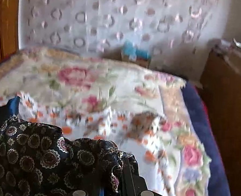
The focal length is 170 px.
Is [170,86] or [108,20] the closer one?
[170,86]

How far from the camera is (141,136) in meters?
0.632

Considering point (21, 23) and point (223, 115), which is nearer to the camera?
point (223, 115)

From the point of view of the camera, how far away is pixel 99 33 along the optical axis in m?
1.865

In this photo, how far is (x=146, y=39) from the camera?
185.7 centimetres

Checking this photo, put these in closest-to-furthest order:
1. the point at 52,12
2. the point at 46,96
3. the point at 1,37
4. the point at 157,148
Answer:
the point at 157,148 < the point at 46,96 < the point at 1,37 < the point at 52,12

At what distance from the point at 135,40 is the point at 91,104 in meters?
1.304

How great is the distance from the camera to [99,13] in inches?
68.45

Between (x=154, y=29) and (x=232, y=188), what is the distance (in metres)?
1.748

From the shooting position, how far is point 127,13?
5.655 feet

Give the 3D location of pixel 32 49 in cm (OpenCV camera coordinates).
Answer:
(-72.0, -42.3, 123.7)

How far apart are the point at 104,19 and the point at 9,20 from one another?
1.184m

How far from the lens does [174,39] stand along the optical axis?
1803 millimetres

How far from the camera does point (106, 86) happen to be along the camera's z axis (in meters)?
0.995

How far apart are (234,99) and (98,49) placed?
5.119ft

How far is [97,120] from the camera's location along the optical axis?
0.669 meters

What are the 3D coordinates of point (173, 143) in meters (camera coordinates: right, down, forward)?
(0.239, 0.196, 0.712)

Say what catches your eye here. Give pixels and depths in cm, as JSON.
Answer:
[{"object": "floral bedspread", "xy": [103, 96], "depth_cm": 90.7}]
